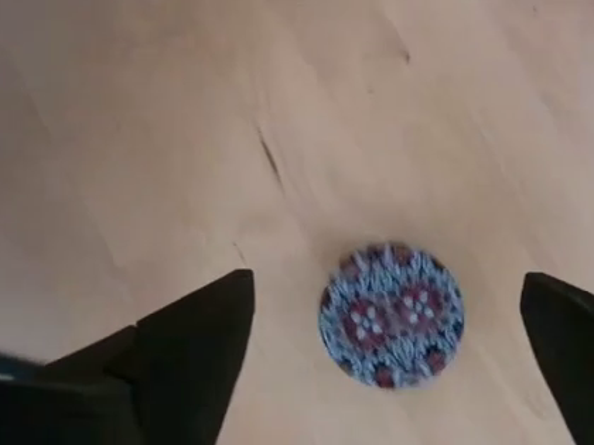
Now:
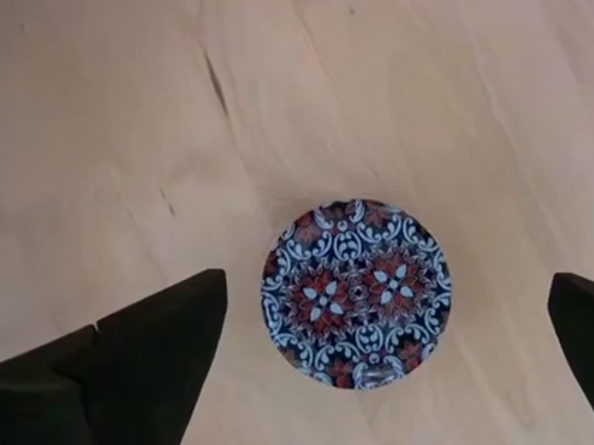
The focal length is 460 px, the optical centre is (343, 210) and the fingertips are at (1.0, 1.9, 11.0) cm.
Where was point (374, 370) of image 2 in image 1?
[408, 374]
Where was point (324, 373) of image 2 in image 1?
[371, 379]
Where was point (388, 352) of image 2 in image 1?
[418, 360]
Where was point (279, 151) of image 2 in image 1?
[323, 206]
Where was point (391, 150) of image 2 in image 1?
[412, 198]
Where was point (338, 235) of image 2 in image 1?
[373, 272]
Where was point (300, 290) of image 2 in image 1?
[348, 316]
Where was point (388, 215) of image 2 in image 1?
[410, 254]
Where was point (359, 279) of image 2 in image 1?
[391, 305]
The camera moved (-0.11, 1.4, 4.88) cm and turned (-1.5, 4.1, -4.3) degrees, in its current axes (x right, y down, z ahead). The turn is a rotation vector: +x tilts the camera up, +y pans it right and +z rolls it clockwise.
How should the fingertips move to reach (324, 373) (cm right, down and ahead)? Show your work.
Match in image 1: (371, 379)
Lens distortion: small
With the camera's turn undone = (371, 379) rotated by (1.5, -4.1, 4.3) degrees = (326, 366)
Shift in y = 366 - 373 = -7 px, too small to triangulate
Depth by eye ~ 14.6 cm
Right of the camera = (x - centre x) * depth / focal length = (324 - 343) * 14.6 / 460 = -0.6 cm
Down from the camera = (y - centre y) * depth / focal length = (373 - 210) * 14.6 / 460 = 5.2 cm
From the fingertips = (right, down, depth) - fingertips = (-0.6, 5.2, 14.6) - (1.0, 1.9, 11.0) = (-1.6, 3.3, 3.6) cm
Between the fingers? no
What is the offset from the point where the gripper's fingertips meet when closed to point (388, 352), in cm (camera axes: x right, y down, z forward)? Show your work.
Match in image 1: (418, 360)
Lens distortion: small, but the point shifts too little to triangulate reliably
Depth by eye ~ 14.7 cm
Right of the camera = (x - centre x) * depth / focal length = (388 - 343) * 14.7 / 460 = 1.4 cm
Down from the camera = (y - centre y) * depth / focal length = (352 - 210) * 14.7 / 460 = 4.5 cm
From the fingertips = (right, down, depth) - fingertips = (1.4, 4.5, 14.7) - (1.0, 1.9, 11.0) = (0.4, 2.6, 3.7) cm
Between the fingers? no
